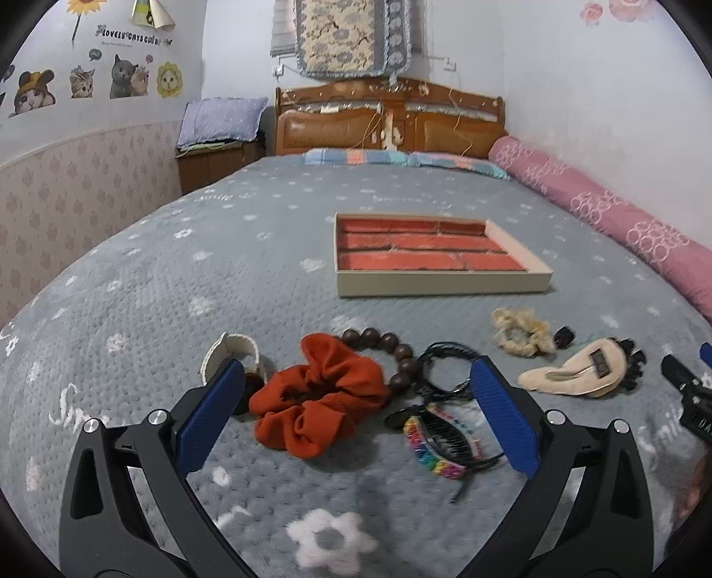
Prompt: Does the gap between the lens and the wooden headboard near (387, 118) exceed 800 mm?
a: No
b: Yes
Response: b

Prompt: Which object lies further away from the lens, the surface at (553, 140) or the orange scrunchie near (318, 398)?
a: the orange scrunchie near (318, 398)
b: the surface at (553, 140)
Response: b

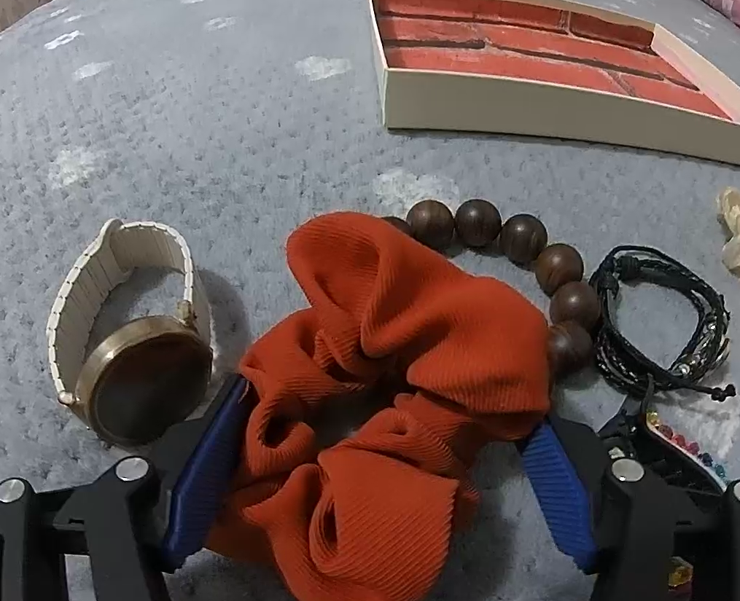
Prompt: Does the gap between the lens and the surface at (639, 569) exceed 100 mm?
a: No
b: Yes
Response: a

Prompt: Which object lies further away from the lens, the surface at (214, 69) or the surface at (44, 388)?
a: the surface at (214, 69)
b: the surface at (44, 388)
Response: a

